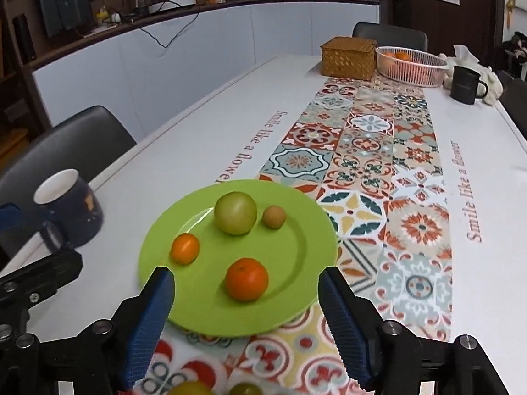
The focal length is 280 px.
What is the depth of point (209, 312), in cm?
24.8
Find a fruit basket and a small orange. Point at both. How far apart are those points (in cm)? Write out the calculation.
Fruit basket: pixel (411, 66), depth ≈ 66.4 cm
Small orange: pixel (246, 280), depth ≈ 25.1 cm
Offset in the image plane ≈ 66.4 cm
Depth offset = 66.4 - 25.1 = 41.3 cm
Straight-line distance = √(offset in the image plane² + depth offset²) = √(66.4² + 41.3²) = 78.2 cm
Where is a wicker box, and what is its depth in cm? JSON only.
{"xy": [345, 56], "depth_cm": 72.6}
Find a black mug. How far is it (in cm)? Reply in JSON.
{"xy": [72, 215], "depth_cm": 32.7}
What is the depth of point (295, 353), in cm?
22.2
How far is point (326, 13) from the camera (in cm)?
150.9
